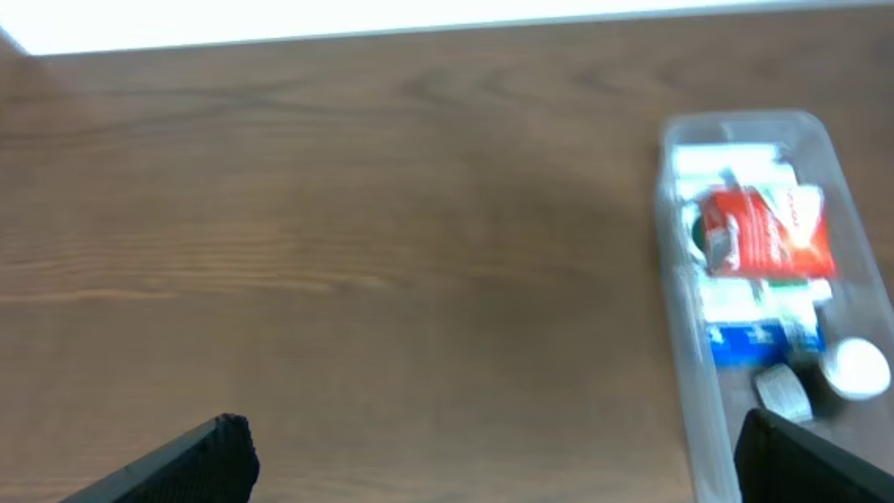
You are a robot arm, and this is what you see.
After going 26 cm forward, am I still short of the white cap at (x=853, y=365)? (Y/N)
N
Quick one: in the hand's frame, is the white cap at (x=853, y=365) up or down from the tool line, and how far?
Down: 12.8 cm
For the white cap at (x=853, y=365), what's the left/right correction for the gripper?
Right: 23.3 cm
